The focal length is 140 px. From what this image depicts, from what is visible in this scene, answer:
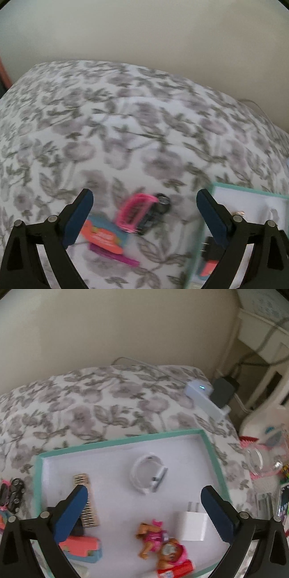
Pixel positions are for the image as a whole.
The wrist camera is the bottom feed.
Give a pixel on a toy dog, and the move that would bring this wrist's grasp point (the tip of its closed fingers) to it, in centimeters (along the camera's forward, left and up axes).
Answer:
[158, 545], offset (0.3, -1.9, -9.1)

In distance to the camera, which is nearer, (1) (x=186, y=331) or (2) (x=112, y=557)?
(2) (x=112, y=557)

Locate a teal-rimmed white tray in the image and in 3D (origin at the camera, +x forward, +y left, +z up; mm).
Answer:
(118, 442), at (209, 40, -14)

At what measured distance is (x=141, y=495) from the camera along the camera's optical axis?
0.187 m

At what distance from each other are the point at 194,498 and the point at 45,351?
0.554 m

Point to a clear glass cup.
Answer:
[270,453]

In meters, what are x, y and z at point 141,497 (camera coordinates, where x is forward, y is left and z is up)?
(0.186, 0.004, -0.093)

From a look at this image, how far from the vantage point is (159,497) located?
18.7 cm

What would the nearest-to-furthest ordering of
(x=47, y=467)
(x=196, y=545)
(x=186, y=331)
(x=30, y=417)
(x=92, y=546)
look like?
(x=92, y=546)
(x=196, y=545)
(x=47, y=467)
(x=30, y=417)
(x=186, y=331)

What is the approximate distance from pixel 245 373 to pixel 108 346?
0.435m

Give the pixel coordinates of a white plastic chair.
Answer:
[283,393]

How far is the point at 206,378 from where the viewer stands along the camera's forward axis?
0.380 metres

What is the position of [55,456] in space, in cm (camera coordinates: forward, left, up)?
(19.4, 15.0, -3.5)

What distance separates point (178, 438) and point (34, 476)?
0.823ft

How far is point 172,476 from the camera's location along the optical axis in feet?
0.680

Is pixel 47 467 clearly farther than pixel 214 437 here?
No

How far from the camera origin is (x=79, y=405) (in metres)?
0.277

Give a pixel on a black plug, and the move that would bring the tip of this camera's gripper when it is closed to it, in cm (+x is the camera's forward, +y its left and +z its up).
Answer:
[224, 392], offset (11.0, -16.1, 13.4)

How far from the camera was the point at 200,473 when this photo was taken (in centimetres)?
21.2

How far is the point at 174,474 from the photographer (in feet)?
0.685

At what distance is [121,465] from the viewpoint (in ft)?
0.691

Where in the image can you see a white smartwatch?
[148, 474]

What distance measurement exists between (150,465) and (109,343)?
1.202 ft
